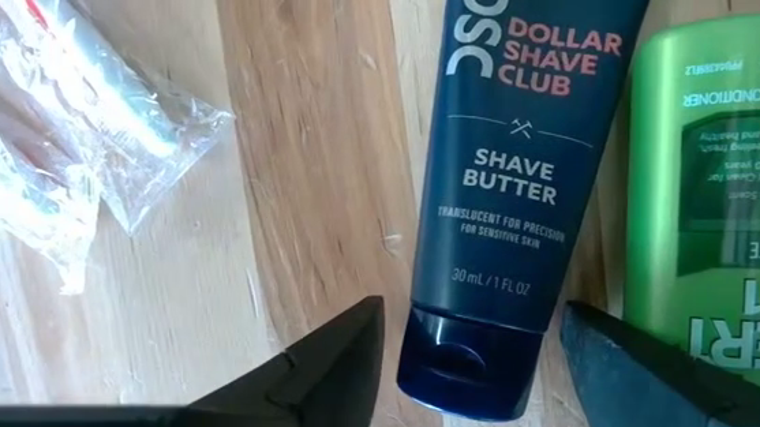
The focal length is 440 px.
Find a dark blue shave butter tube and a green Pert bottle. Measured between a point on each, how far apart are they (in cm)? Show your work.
Dark blue shave butter tube: pixel (535, 53), depth: about 8.8 cm
Green Pert bottle: pixel (744, 109), depth: about 7.6 cm
Offset in the image plane: about 3.7 cm
Depth offset = 8.8 - 7.6 = 1.2 cm
Distance = sqrt(offset in the image plane^2 + depth offset^2) = sqrt(3.7^2 + 1.2^2) = 3.9 cm
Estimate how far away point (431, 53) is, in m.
0.103
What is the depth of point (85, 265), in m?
0.115
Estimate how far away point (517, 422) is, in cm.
10.9
